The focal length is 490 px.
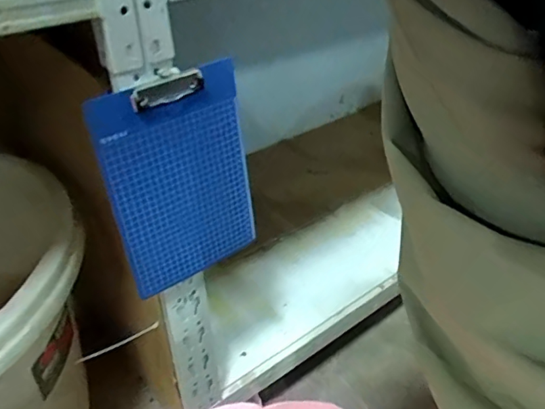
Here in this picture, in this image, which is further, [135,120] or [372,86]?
[372,86]

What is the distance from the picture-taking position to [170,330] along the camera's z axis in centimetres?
77.1

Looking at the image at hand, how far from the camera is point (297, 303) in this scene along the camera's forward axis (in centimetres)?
111.3

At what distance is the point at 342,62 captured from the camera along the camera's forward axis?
146.3 centimetres

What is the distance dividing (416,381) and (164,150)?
2.694ft

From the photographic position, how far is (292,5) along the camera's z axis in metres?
0.864

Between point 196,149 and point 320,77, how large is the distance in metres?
0.853

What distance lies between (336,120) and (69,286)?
104.1 cm

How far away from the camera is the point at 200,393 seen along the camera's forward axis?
0.885 metres

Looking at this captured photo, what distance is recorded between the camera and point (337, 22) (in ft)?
3.386

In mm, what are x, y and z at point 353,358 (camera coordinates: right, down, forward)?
(195, 369, 1176)

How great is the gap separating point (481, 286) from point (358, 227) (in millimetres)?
1004

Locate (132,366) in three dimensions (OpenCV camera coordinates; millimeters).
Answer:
(-316, 364, 1106)

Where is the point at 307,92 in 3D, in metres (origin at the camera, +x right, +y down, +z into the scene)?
(0.097, -0.316, 1.382)

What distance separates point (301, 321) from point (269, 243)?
0.218 m

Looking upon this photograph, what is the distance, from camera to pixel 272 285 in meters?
1.137

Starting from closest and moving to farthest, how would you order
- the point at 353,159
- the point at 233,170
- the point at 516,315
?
1. the point at 516,315
2. the point at 233,170
3. the point at 353,159

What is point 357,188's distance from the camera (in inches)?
58.24

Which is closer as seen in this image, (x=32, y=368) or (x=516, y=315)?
(x=516, y=315)

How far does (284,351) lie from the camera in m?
1.035

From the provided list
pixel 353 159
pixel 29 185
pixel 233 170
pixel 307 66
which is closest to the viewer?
pixel 233 170

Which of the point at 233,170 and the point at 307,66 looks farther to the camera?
the point at 307,66

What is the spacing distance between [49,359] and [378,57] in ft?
4.234
